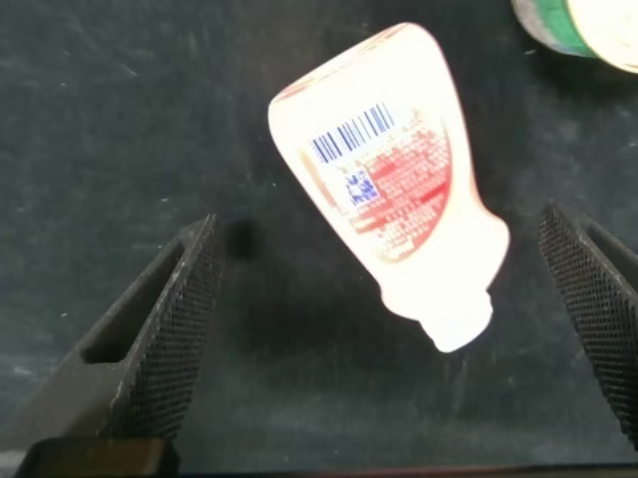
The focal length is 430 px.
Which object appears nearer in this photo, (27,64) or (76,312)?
(27,64)

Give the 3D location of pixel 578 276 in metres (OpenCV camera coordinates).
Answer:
(0.059, 0.009, 0.094)

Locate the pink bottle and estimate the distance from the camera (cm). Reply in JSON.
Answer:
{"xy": [387, 186], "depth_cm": 12.0}

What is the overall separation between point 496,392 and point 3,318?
0.684 ft

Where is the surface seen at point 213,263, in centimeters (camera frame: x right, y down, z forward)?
(-2.8, 0.7, 11.7)

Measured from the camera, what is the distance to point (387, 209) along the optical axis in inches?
4.89

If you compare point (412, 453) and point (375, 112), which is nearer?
point (375, 112)

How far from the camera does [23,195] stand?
142 millimetres

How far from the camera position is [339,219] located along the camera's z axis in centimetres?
12.9

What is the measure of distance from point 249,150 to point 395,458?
0.169 metres

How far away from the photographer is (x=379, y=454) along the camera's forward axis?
8.32 inches

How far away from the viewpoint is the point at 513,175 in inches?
6.12

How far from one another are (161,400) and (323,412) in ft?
0.413

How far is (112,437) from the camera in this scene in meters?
0.067

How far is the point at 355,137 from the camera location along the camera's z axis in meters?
0.112

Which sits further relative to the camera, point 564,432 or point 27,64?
point 564,432

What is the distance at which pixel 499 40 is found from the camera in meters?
0.134

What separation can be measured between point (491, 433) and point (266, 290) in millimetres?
145
